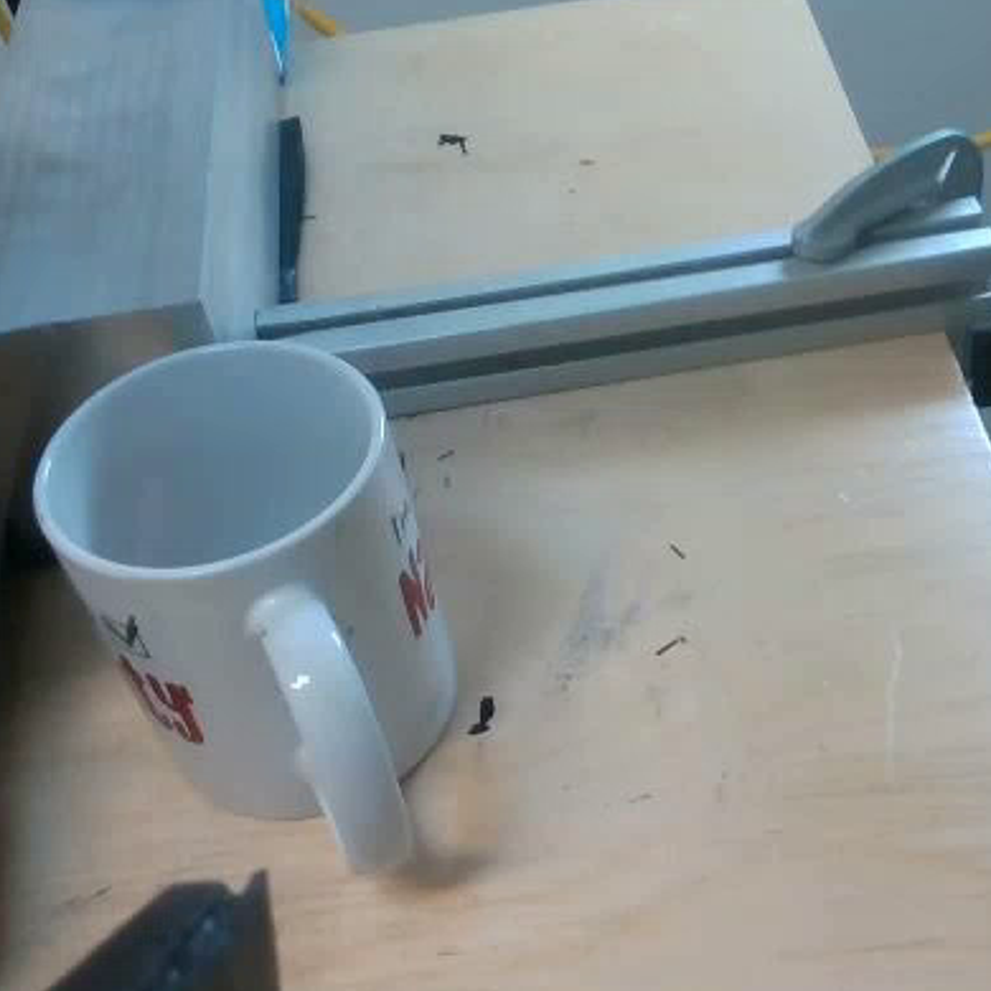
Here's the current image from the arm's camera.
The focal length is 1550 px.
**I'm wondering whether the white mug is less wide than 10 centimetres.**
yes

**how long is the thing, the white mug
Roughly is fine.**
13 centimetres or so.

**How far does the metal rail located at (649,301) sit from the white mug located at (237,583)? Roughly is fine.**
20 centimetres

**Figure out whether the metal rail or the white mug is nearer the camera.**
The white mug sits closer.

